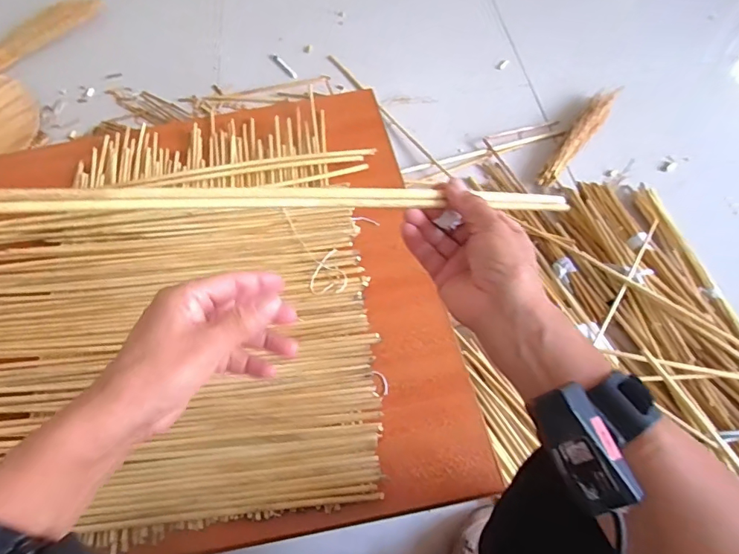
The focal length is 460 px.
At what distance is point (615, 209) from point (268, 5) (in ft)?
3.877

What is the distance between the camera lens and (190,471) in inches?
19.45

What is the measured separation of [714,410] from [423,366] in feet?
1.905

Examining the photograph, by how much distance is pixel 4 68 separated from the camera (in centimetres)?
132.2

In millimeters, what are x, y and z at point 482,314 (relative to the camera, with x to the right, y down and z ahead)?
(81, 29, 343)

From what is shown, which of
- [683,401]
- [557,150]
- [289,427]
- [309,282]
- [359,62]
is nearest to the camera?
[289,427]

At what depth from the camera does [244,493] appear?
0.493 m

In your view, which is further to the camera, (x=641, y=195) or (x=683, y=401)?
(x=641, y=195)

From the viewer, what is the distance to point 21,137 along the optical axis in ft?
3.916

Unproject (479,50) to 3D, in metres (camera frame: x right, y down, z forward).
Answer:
(0.299, -0.621, 1.371)

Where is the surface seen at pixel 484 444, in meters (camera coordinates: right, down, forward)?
(0.134, 0.200, 0.545)

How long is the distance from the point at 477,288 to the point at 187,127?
2.296ft

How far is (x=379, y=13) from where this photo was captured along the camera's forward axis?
145.8 centimetres

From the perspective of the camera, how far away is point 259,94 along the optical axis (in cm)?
126.2

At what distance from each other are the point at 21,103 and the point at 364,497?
1.431 metres

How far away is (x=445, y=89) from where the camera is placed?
4.202 feet

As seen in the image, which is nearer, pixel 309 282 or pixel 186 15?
pixel 309 282

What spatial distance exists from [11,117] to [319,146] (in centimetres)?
102.5

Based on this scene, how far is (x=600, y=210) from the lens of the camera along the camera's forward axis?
3.274 feet

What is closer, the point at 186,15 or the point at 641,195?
the point at 641,195

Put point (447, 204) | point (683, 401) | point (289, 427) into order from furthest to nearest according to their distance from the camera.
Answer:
point (683, 401)
point (289, 427)
point (447, 204)

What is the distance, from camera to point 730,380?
83.8 cm

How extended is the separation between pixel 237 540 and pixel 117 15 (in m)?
1.588
